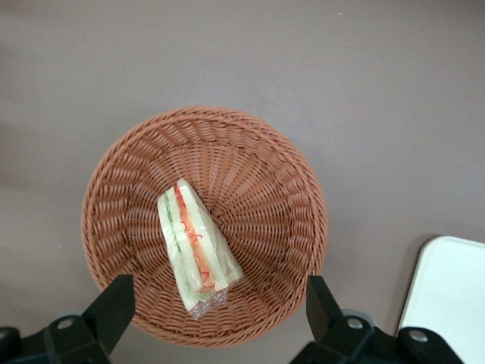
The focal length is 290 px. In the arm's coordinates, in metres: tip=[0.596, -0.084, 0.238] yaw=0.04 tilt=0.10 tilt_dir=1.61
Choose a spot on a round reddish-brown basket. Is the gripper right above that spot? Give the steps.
Round reddish-brown basket: at (256, 185)
Spot straight below the gripper: (234, 214)
Error right in the image ≈ 0.028 m
Error up in the image ≈ 0.037 m
Image right, in the arm's axes = (cos(yaw), sin(yaw)) = (cos(0.04), sin(0.04)) = (0.999, 0.040)
Image up, in the arm's axes = (-sin(yaw), cos(yaw)) = (-0.040, 0.999)
Move = error right × image right + error up × image up = 0.028 × (0.999, 0.040) + 0.037 × (-0.040, 0.999) = (0.026, 0.038) m
Goal = tip + move = (0.596, -0.084) + (0.026, 0.038) = (0.622, -0.046) m
Distance to move = √(0.026² + 0.038²) = 0.046 m
Lined up (within 0.02 m)? 0.046 ≥ 0.02, so no
